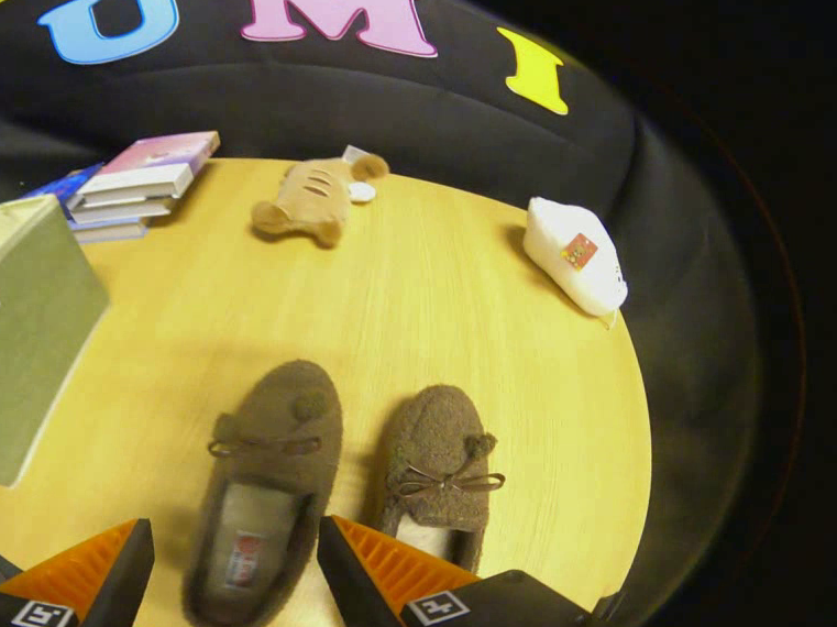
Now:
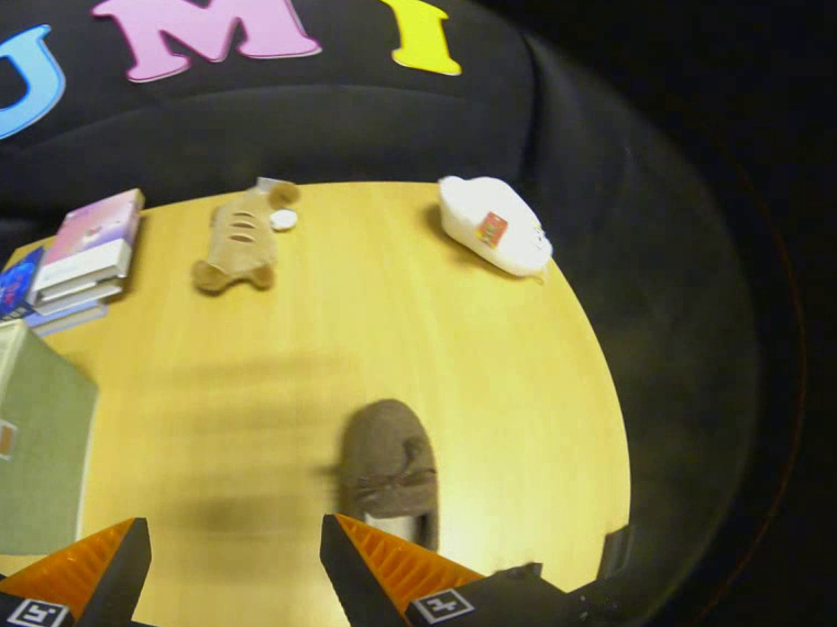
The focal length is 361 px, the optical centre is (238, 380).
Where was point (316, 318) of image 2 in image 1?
[378, 288]
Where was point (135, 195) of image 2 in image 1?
[212, 136]
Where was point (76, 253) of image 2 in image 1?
[135, 169]
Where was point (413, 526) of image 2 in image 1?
[446, 544]
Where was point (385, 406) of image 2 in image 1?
[447, 392]
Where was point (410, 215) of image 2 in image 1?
[491, 226]
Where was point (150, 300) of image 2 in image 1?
[197, 231]
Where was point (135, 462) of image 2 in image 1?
[120, 395]
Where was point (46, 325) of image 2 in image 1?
[77, 233]
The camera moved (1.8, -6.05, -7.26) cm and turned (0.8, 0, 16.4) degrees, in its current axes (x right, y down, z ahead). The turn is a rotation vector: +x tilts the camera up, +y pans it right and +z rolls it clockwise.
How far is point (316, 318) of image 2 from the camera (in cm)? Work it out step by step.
Match in image 1: (378, 288)
Lens distortion: too large to triangulate
Estimated depth ≈ 43.9 cm
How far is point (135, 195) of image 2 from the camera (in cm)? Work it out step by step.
Match in image 1: (212, 136)
Lens distortion: too large to triangulate
Estimated depth ≈ 56.9 cm
